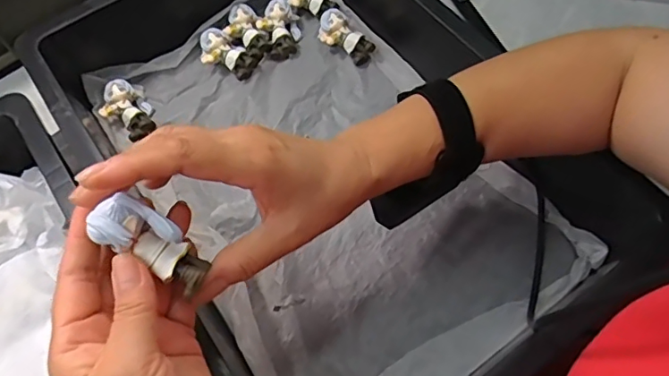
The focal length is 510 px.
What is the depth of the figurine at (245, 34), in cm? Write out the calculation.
Endpoints: (228, 13), (269, 47)
Real span: about 5.3 cm
Apparent span = sqrt((269 - 228)^2 + (47 - 13)^2) = 53 px
Depth = focal length * real span / apparent span = 510 * 5.3 / 53 = 51.0 cm
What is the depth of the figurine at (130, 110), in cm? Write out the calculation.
Endpoints: (104, 86), (156, 128)
Real span: about 6.3 cm
Apparent span = sqrt((156 - 104)^2 + (128 - 86)^2) = 67 px
Depth = focal length * real span / apparent span = 510 * 6.3 / 67 = 48.0 cm
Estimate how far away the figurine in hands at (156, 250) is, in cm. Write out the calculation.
Endpoints: (95, 207), (207, 274)
Real span: about 6.3 cm
Apparent span = sqrt((207 - 95)^2 + (274 - 207)^2) = 131 px
Depth = focal length * real span / apparent span = 510 * 6.3 / 131 = 24.5 cm
